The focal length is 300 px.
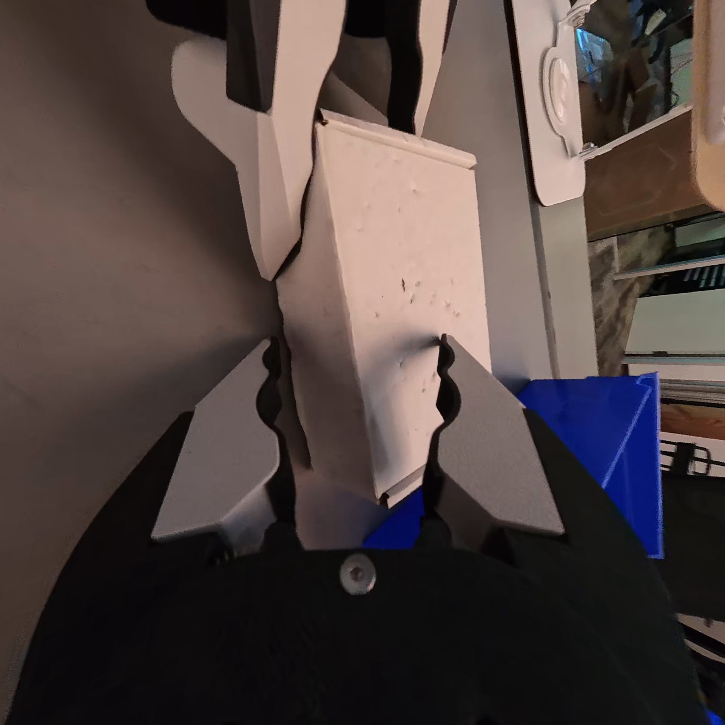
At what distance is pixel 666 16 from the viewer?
327.4 centimetres

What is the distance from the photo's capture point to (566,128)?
1.189 ft

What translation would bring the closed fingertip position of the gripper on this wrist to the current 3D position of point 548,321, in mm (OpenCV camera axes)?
(228, -37, 217)

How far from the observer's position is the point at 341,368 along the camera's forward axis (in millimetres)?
123

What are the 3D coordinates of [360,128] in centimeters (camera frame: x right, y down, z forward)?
(-0.1, -8.8, 11.4)

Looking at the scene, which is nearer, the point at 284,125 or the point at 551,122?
the point at 284,125

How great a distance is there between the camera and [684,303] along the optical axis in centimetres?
343.2

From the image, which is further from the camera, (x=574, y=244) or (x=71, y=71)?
(x=574, y=244)

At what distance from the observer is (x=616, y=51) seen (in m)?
3.029

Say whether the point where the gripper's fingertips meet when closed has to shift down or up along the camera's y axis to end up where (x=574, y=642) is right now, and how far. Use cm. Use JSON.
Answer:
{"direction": "down", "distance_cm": 5.3}

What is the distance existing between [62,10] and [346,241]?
123 mm

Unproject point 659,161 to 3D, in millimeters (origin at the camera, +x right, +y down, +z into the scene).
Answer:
(1780, -1203, 1823)

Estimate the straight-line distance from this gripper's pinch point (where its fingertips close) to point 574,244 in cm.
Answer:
42.2

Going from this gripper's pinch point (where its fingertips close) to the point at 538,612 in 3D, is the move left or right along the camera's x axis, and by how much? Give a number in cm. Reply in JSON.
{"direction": "right", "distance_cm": 2.8}

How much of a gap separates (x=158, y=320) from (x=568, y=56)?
21.11 inches

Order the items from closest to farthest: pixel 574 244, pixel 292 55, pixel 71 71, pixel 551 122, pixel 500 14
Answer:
1. pixel 292 55
2. pixel 71 71
3. pixel 500 14
4. pixel 551 122
5. pixel 574 244

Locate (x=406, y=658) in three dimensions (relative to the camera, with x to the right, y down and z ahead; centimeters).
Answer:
(0.6, 4.1, 4.2)

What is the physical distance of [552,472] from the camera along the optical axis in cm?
7.1

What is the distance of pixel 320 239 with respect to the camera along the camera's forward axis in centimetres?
11.5

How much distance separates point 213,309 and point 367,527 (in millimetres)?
161

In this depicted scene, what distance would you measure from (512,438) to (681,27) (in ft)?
21.437

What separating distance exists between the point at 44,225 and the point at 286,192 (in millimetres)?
83

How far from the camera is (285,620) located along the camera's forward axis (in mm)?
45

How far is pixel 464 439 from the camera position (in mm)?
80

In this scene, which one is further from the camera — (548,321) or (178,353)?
(548,321)

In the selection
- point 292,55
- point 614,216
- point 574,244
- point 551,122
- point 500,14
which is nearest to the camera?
point 292,55
